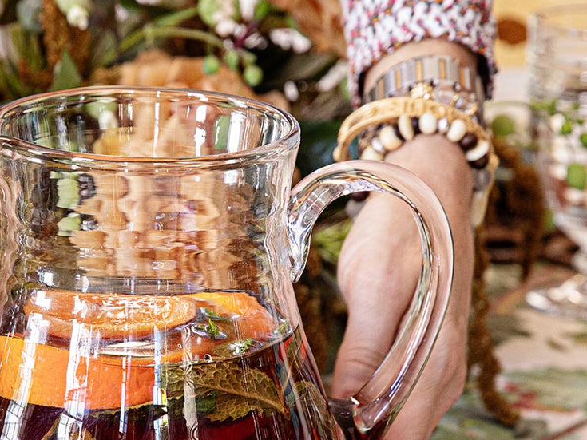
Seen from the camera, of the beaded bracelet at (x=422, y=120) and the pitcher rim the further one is the beaded bracelet.
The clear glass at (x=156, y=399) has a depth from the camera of 558 millimetres.
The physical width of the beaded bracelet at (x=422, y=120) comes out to 66 millimetres.
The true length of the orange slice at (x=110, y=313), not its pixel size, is 58 millimetres.
